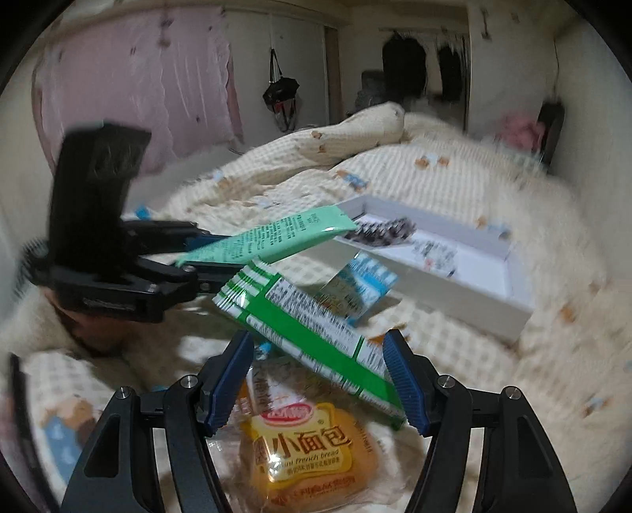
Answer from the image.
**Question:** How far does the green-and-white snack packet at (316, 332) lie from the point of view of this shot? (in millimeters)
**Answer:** 126mm

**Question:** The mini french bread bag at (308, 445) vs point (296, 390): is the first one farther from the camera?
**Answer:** no

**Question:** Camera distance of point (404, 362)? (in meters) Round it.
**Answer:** 0.09m

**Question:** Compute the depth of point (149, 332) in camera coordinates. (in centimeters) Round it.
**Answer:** 16cm

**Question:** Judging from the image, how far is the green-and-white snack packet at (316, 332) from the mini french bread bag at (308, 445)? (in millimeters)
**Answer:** 59mm

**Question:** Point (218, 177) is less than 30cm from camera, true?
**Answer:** no

